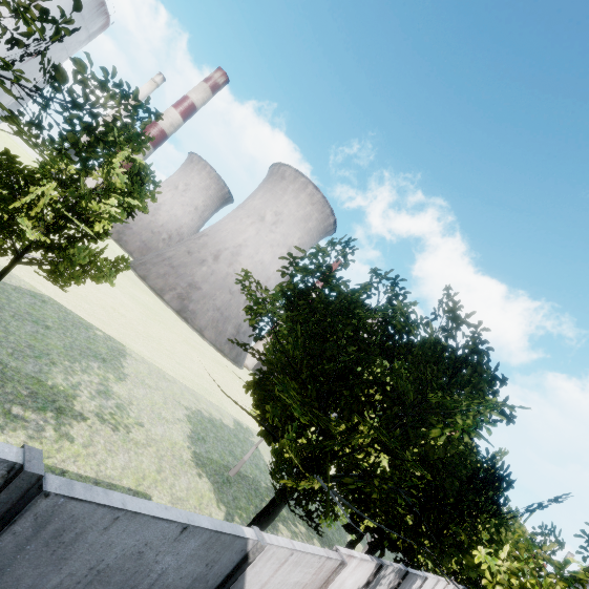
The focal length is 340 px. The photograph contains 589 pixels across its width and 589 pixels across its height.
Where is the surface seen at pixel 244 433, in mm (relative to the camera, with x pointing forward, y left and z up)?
(26854, 4145, -11321)

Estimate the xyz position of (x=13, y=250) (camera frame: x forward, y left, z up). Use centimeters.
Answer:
(1011, 874, 135)

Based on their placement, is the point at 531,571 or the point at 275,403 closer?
the point at 531,571

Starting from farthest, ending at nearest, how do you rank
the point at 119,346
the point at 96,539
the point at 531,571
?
the point at 119,346 > the point at 531,571 > the point at 96,539

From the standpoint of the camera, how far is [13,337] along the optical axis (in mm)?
11223

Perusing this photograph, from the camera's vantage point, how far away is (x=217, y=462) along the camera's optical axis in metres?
16.7

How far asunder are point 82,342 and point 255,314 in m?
10.7

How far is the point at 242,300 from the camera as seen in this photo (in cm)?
7568

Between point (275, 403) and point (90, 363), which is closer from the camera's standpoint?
point (275, 403)

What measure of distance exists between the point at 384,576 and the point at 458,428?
16.4 ft

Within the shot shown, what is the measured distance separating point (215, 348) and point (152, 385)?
52.0 meters

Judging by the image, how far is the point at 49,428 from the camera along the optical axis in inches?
348

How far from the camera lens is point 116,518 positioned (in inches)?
99.2

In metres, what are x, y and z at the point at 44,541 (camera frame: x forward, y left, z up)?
(2.23, 1.75, -1.73)

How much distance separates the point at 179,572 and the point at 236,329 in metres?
72.7

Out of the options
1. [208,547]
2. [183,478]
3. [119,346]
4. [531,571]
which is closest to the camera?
[208,547]

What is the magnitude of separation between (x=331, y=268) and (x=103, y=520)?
733 cm

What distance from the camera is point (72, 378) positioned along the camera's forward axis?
39.9ft

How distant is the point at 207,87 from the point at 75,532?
72.3 meters

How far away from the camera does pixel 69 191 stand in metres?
8.54

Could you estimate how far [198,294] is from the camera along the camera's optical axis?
69.8 metres

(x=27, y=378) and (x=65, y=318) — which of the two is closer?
(x=27, y=378)

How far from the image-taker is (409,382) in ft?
32.8
